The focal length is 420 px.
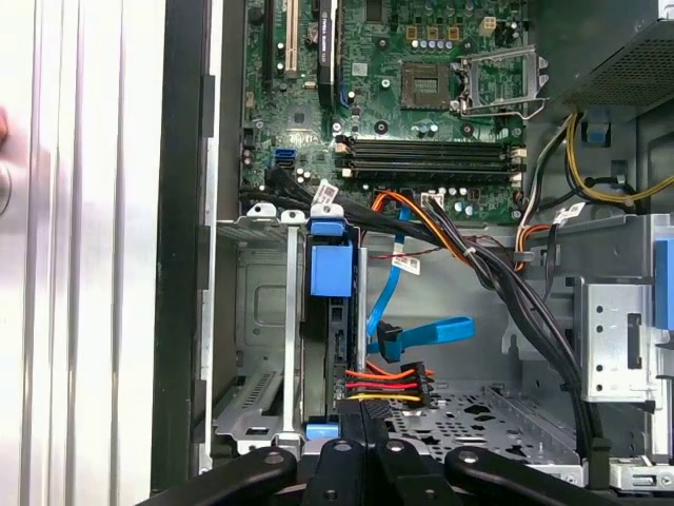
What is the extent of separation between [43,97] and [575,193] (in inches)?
18.73

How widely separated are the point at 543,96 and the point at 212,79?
0.268 meters

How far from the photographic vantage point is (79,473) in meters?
0.372

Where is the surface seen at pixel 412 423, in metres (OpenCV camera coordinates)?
(0.053, 0.113, 0.284)

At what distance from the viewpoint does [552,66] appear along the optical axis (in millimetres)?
331

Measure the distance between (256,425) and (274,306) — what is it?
0.148m

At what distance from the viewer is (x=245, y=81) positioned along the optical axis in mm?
361

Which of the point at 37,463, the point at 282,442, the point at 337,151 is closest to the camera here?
the point at 282,442

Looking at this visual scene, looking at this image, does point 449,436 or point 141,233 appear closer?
point 449,436

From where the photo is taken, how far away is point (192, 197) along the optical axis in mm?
202

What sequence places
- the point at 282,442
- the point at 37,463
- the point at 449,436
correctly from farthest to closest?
the point at 37,463, the point at 449,436, the point at 282,442

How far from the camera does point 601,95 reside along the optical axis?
31.6cm

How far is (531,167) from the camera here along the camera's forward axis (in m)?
0.367

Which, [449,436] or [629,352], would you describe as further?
[449,436]

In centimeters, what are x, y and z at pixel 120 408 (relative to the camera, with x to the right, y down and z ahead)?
(-19.3, 13.6, 37.4)

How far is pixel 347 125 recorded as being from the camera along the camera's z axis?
362 mm

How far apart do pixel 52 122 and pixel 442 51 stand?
360 mm

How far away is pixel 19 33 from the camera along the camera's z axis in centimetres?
38.4

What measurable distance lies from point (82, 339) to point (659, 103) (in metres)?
0.526

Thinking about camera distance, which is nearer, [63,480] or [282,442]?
[282,442]

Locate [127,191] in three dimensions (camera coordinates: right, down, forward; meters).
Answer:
(-0.188, -0.061, 0.379)

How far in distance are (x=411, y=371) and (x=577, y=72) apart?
0.245 m

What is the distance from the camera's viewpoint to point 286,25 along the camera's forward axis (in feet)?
1.179
